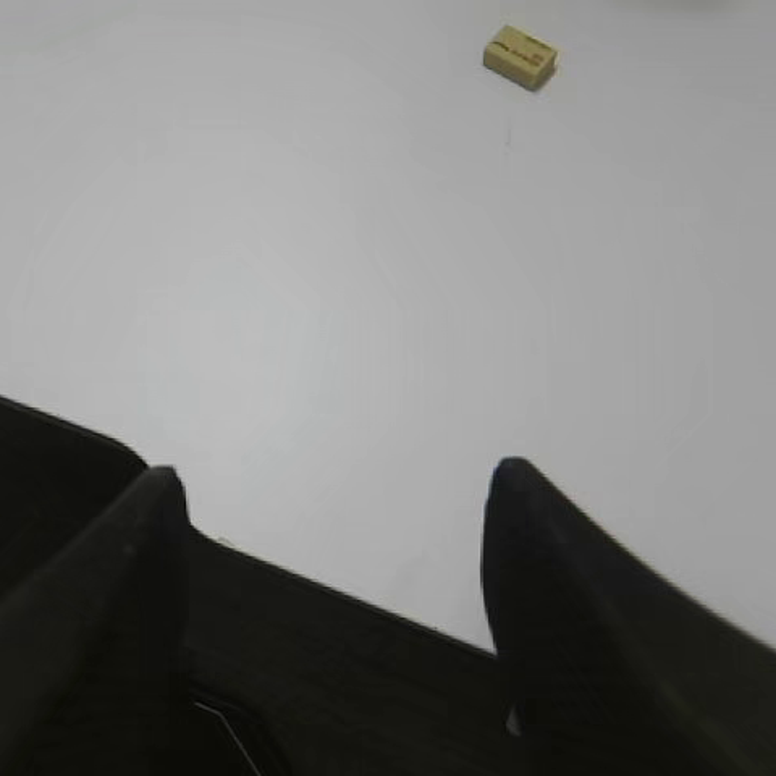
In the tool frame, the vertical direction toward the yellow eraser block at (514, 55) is up.
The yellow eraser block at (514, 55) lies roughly 0.339 m from the fingertips.
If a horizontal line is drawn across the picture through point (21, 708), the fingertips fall above it.
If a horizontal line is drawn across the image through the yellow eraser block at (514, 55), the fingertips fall below it.
